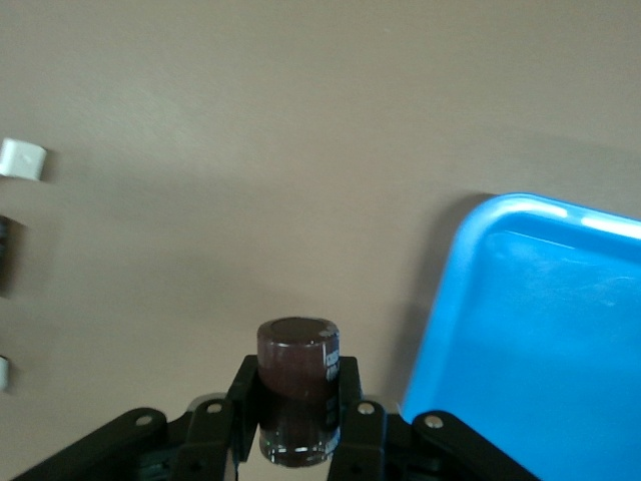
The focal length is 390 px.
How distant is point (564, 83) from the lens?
0.24 m

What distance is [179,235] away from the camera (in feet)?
0.93

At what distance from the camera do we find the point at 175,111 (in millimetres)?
275

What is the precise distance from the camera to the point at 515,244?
255 mm

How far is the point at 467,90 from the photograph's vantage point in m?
0.25

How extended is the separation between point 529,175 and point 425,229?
0.07 meters

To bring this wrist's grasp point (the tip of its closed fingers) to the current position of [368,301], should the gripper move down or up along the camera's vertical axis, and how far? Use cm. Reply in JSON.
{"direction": "up", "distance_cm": 2.3}

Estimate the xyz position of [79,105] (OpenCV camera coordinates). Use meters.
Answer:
(-0.179, -0.102, 0.282)

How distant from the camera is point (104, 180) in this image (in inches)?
11.27

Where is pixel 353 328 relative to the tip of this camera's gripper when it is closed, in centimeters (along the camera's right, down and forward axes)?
(3.1, -0.3, 11.3)

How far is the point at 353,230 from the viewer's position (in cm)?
27.0

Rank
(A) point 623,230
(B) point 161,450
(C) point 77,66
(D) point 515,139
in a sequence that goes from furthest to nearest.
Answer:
1. (C) point 77,66
2. (D) point 515,139
3. (A) point 623,230
4. (B) point 161,450

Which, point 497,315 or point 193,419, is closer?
point 193,419

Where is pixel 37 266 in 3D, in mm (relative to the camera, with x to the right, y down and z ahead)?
(-223, 17, 300)

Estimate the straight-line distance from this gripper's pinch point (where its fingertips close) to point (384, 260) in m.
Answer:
0.13

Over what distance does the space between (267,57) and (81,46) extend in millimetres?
138

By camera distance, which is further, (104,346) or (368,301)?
(104,346)

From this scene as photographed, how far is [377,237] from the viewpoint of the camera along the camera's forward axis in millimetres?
268

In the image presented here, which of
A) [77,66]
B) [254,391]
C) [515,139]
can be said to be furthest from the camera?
[77,66]

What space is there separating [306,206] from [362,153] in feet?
0.17

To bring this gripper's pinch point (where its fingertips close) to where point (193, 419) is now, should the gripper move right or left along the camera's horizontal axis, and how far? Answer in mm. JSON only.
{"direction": "left", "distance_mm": 28}

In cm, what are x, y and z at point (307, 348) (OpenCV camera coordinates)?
(-0.5, 3.5, 13.0)

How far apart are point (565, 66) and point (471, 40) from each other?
0.06 m

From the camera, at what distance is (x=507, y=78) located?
248 mm

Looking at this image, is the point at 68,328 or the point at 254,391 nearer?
the point at 254,391

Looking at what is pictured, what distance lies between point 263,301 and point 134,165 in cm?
13.7

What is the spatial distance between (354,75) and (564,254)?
0.18 meters
